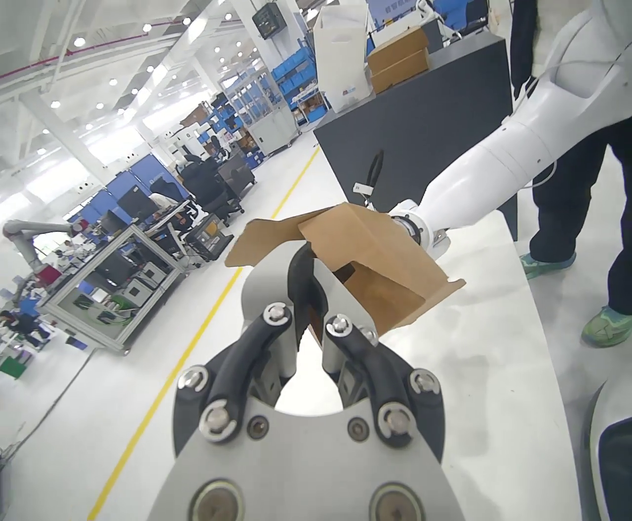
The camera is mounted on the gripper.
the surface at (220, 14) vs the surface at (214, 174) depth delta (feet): 4.4
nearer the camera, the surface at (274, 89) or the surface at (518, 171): surface at (518, 171)
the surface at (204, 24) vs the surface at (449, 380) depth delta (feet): 16.4
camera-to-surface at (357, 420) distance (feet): 0.2
